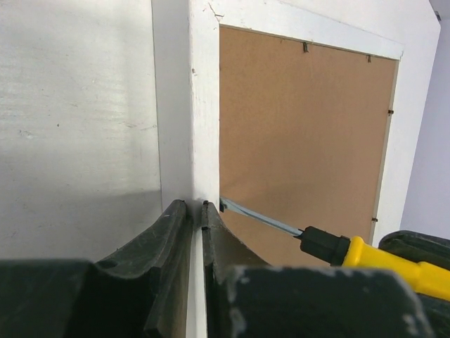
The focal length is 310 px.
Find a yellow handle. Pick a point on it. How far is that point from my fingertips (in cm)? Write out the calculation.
Where the fingertips would meet: at (195, 207), depth ≈ 14.9 cm
Yellow handle: at (434, 282), depth ≈ 11.4 cm
Ahead = object depth - fingertip depth = 11.4 - 14.9 = -3.5 cm
Right of the fingertips ≈ 9.2 cm
Down from the fingertips ≈ 2.4 cm
Straight-line distance = √(ahead² + right² + down²) = √((-3.5)² + 9.2² + 2.4²) = 10.1 cm
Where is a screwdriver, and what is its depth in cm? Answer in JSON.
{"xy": [344, 251], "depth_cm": 13.5}
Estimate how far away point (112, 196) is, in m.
0.140
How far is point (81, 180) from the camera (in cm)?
12.7
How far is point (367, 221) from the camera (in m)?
0.411
